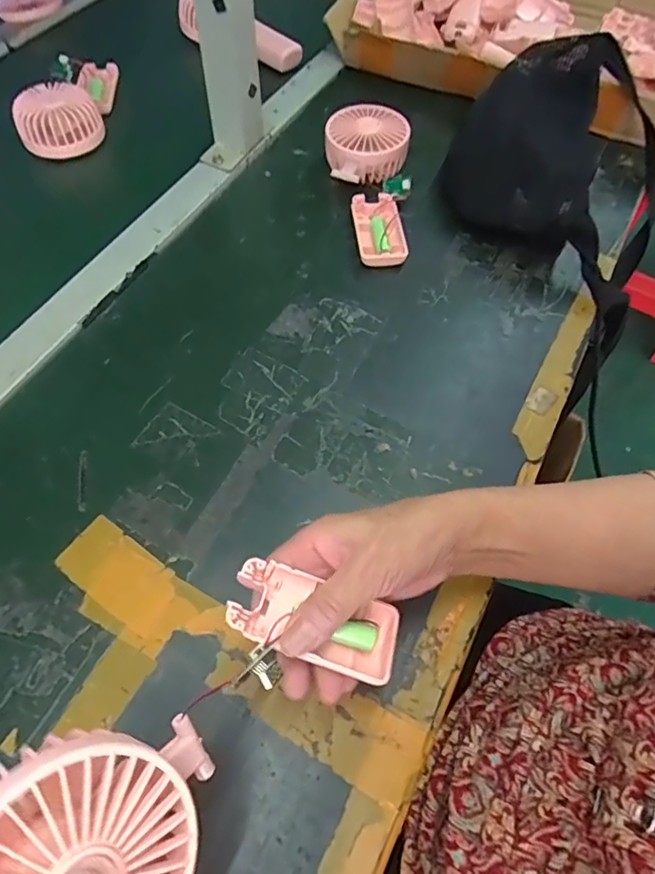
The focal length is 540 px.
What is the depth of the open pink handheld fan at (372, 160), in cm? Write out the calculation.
Edge pixels: (367, 104), (367, 266)
Actual size ≈ 16.4 cm
Size in pixels = 266 − 104 = 162 px
Distance from the camera = focal length × actual size ÷ size in pixels = 540 × 16.4 ÷ 162 = 54.7 cm
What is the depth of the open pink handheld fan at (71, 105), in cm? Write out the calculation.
Edge pixels: (11, 106), (113, 106)
Actual size ≈ 11.6 cm
Size in pixels = 113 − 11 = 102 px
Distance from the camera = focal length × actual size ÷ size in pixels = 540 × 11.6 ÷ 102 = 61.4 cm
